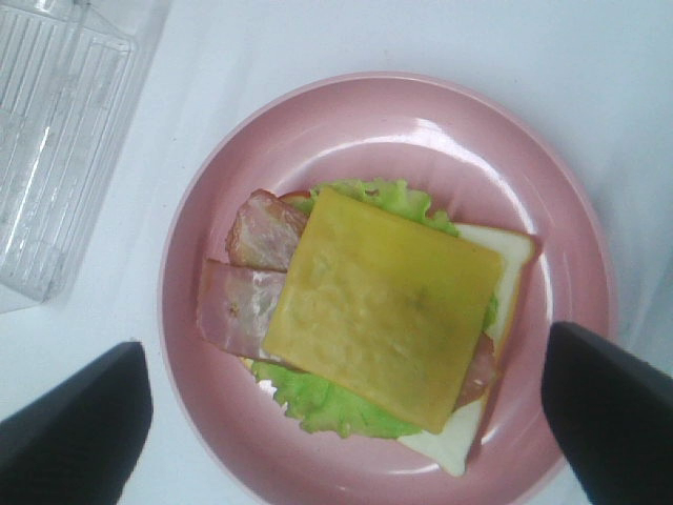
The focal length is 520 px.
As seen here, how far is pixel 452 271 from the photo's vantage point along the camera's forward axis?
0.729ft

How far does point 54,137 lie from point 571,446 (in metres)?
0.33

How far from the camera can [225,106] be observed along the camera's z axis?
298 mm

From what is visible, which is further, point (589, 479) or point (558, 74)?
point (558, 74)

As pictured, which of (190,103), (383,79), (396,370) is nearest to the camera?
(396,370)

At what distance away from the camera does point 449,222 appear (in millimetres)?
234

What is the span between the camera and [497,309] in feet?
0.74

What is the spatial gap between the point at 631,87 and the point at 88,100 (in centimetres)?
29.6

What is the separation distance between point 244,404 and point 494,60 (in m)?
0.21

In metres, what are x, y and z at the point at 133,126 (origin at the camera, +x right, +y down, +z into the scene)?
(-0.121, -0.063, 0.315)

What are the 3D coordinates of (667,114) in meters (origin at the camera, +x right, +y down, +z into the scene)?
(0.145, -0.052, 0.234)

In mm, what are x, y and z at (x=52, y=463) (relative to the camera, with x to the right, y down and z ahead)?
(-44, 36, 82)

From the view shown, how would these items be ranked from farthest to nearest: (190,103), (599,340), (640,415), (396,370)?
(190,103) > (396,370) > (599,340) > (640,415)

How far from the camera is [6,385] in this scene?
1.084 ft

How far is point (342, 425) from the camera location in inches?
9.36

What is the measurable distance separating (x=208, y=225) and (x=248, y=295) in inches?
1.98

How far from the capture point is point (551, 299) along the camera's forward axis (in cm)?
23.7

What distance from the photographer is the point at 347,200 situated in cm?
23.6

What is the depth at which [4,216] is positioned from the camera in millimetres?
337

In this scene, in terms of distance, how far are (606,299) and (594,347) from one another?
123 millimetres

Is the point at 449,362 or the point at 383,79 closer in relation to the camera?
the point at 449,362

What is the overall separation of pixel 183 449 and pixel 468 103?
233 mm

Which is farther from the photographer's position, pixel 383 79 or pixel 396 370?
pixel 383 79
